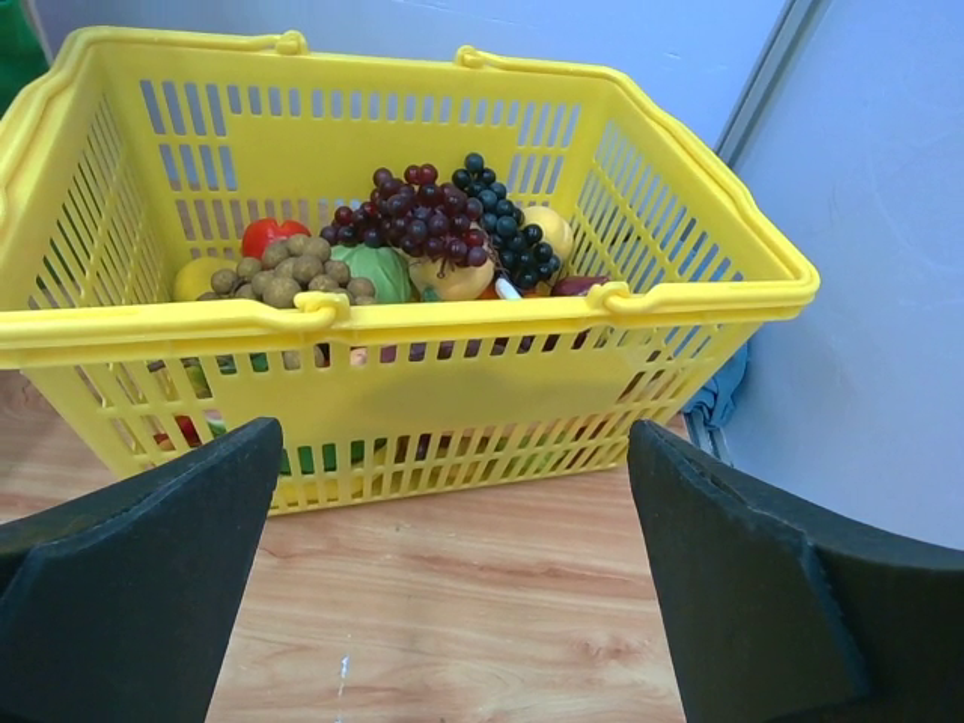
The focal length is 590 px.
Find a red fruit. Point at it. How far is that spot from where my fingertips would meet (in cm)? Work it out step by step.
Where the fingertips would meet: at (452, 434), depth ≈ 14.9 cm
Red fruit: at (262, 232), depth ≈ 51.0 cm
Ahead = object depth − fingertip depth = 51.0 − 14.9 = 36.1 cm
Right of the fingertips ≈ -18.1 cm
Down from the fingertips ≈ -12.9 cm
Distance = √(ahead² + right² + down²) = √(36.1² + (-18.1)² + (-12.9)²) = 42.4 cm
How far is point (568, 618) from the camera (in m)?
0.43
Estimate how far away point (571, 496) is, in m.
0.51
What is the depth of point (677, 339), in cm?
35.7
